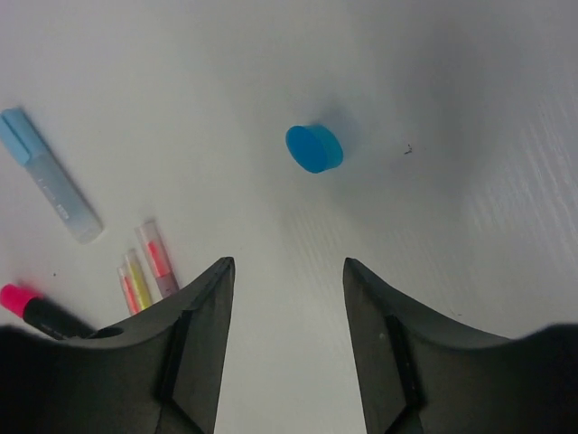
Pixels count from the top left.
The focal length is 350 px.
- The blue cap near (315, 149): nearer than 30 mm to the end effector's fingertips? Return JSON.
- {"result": false}
